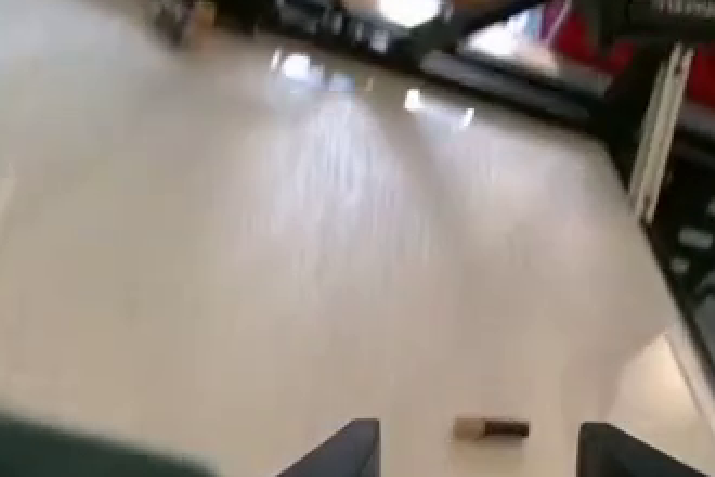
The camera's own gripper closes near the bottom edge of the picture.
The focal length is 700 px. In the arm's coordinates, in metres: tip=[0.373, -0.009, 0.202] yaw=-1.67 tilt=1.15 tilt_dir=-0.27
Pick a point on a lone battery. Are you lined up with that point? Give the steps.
Lone battery: pixel (492, 432)
Where the gripper would land if lowered vertically: below the picture
Gap right in the picture: about 0.120 m
Gap up in the picture: about 0.171 m
Picture right, in the arm's axes = (cos(yaw), sin(yaw)) = (cos(-1.67), sin(-1.67)) = (-0.099, -0.995)
Picture up, in the arm's axes = (-sin(yaw), cos(yaw)) = (0.995, -0.099)
Move = gap right * picture right + gap up * picture up = 0.120 * (-0.099, -0.995) + 0.171 * (0.995, -0.099) = (0.158, -0.136) m
Goal = tip + move = (0.373, -0.009) + (0.158, -0.136) = (0.531, -0.145) m
Distance to move = sqrt(0.158^2 + (-0.136)^2) = 0.208 m
Lined up (within 0.02 m)? 0.208 >= 0.02, so no
